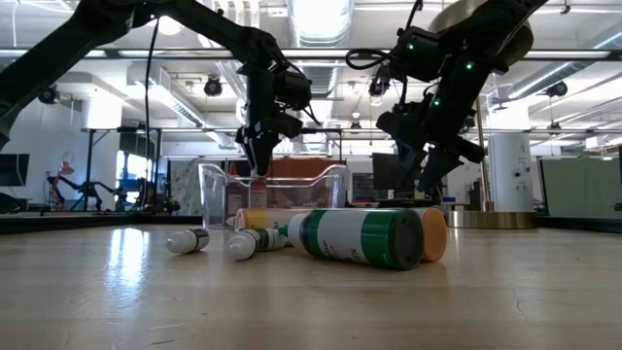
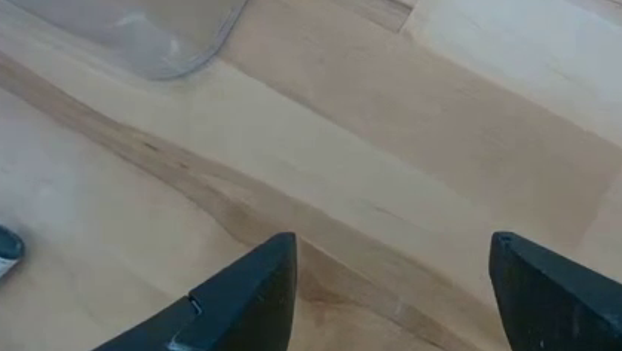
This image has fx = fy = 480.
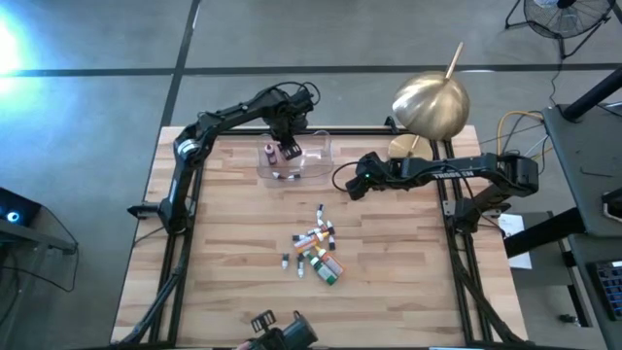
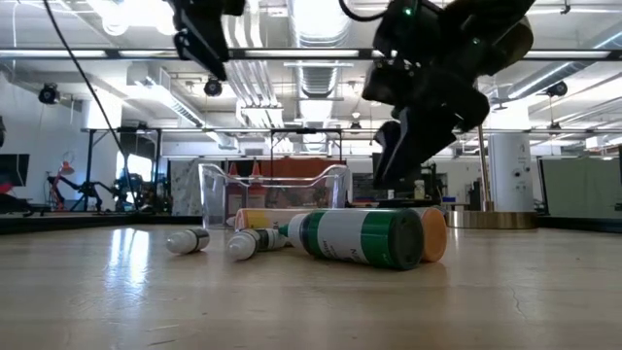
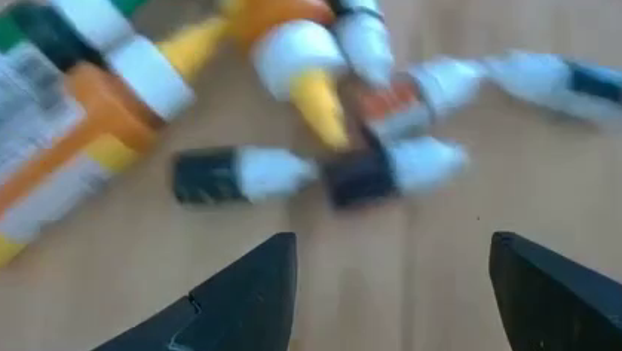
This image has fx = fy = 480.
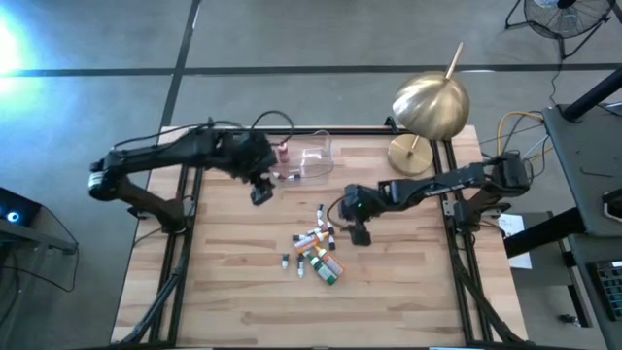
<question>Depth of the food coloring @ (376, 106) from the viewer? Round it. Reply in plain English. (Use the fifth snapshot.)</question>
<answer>From where the picture was taken, the food coloring @ (376, 106) is about 0.16 m away.</answer>
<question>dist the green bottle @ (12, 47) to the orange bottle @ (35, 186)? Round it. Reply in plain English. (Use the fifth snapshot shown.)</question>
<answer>From the green bottle @ (12, 47) to the orange bottle @ (35, 186) it is 0.05 m.</answer>
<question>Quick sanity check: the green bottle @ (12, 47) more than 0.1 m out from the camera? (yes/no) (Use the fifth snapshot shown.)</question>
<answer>yes</answer>
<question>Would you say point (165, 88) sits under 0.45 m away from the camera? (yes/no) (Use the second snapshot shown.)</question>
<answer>yes</answer>
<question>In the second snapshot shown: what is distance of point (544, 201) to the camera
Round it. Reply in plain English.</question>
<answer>Point (544, 201) has a depth from the camera of 0.17 m.</answer>
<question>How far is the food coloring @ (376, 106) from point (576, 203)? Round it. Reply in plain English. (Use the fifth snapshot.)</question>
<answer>Measured in 3D, the distance from the food coloring @ (376, 106) to point (576, 203) is 0.08 m.</answer>
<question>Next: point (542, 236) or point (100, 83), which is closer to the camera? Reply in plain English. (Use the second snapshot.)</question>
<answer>Looking at point (542, 236) and point (100, 83), the camera sits closer to point (542, 236).</answer>
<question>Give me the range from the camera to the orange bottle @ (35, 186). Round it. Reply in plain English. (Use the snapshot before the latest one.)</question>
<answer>Measured from the camera, the orange bottle @ (35, 186) is 0.16 m away.</answer>
